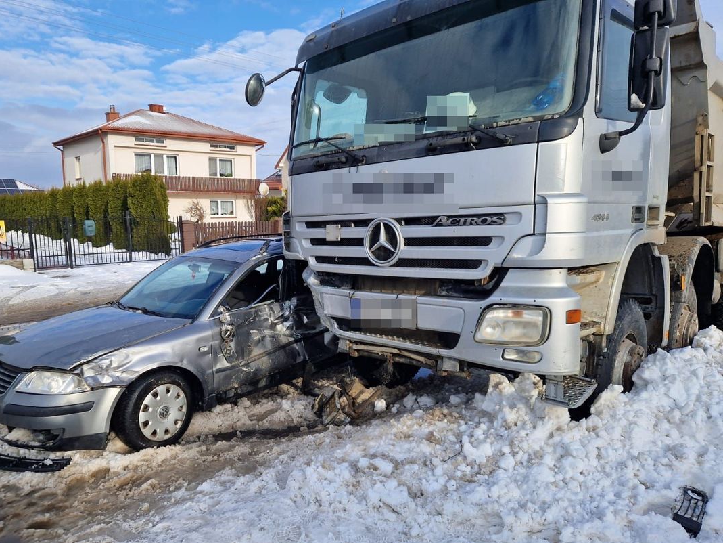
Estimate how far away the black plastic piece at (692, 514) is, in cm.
293.0
